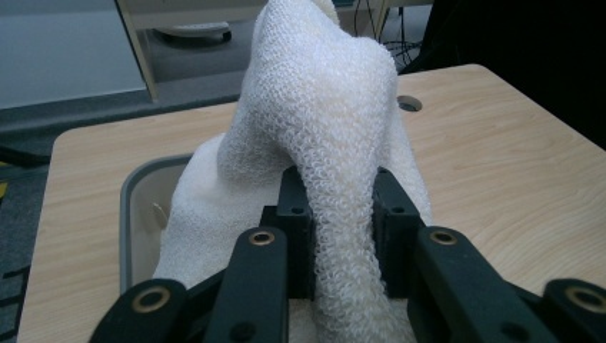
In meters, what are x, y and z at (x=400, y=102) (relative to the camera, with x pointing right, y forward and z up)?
(0.174, 0.554, 0.124)

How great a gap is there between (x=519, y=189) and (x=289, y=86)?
46.2 centimetres

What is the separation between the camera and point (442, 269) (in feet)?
0.20

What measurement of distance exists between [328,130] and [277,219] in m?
0.03

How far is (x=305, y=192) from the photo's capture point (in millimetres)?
90

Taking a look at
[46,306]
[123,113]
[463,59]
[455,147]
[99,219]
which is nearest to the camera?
[46,306]

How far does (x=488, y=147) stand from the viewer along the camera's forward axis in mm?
487

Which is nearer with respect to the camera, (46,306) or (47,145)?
(46,306)

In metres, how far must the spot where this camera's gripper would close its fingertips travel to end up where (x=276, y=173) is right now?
0.02

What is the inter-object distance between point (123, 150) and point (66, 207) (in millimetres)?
101

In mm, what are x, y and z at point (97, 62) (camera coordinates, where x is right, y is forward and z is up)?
(-826, 1237, 441)

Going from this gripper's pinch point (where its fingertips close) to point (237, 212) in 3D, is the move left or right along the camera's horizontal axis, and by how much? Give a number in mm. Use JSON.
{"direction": "left", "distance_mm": 37}

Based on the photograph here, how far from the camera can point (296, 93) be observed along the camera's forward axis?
0.09 m

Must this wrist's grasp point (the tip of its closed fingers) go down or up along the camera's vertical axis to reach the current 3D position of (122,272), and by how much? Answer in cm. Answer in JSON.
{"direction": "down", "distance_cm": 6.6}

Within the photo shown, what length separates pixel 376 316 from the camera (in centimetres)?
8.0

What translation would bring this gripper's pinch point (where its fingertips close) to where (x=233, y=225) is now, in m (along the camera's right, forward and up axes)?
(-0.038, 0.013, -0.014)

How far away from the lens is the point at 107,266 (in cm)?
31.6

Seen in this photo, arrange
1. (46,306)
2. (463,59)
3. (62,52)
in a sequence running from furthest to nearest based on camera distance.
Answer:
(463,59)
(62,52)
(46,306)

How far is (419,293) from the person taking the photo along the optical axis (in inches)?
2.93

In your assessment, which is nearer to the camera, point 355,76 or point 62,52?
point 355,76

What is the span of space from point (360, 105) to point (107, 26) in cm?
141.3

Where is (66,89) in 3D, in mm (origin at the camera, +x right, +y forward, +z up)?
(-973, 1264, 339)

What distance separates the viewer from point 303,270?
0.265ft

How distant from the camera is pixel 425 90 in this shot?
0.58 m

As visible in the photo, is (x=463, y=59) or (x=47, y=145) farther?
(x=463, y=59)

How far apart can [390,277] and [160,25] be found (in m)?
1.46
